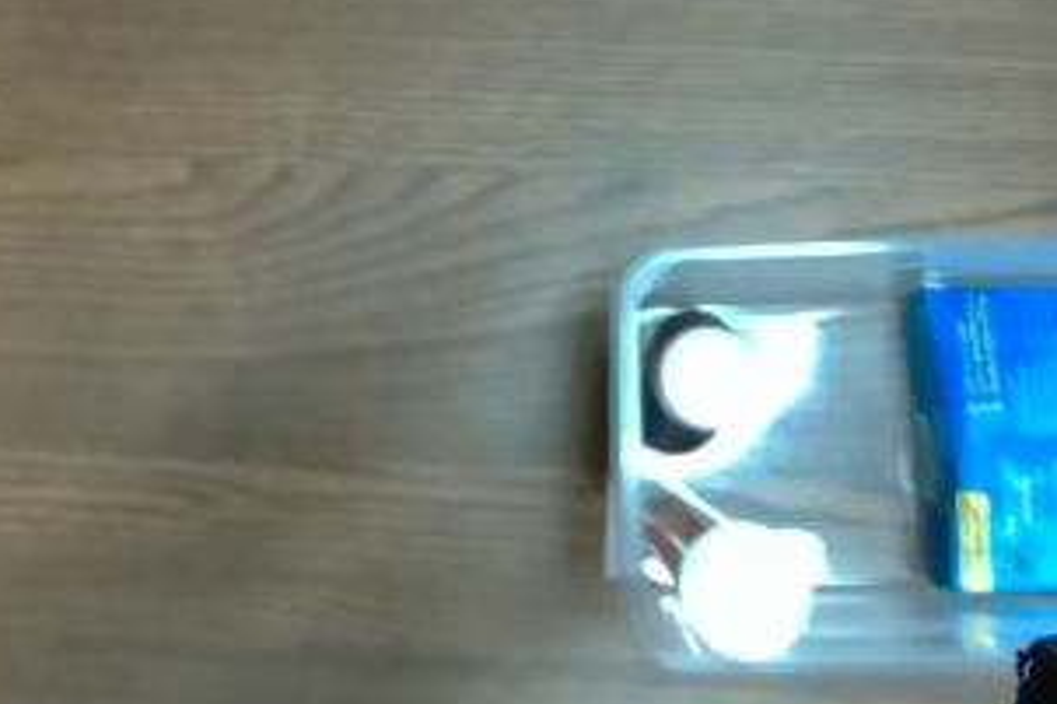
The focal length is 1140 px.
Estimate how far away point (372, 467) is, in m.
0.45
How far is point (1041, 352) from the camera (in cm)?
41.8
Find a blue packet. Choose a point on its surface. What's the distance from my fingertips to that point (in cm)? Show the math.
Where the fingertips would meet: at (453, 677), depth ≈ 9.5 cm
Blue packet: at (1044, 502), depth ≈ 40.8 cm
Ahead = object depth − fingertip depth = 40.8 − 9.5 = 31.3 cm
Right of the fingertips ≈ 21.0 cm
Down from the fingertips ≈ 4.8 cm
Straight-line distance = √(ahead² + right² + down²) = √(31.3² + 21.0² + 4.8²) = 38.0 cm
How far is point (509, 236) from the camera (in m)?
0.46
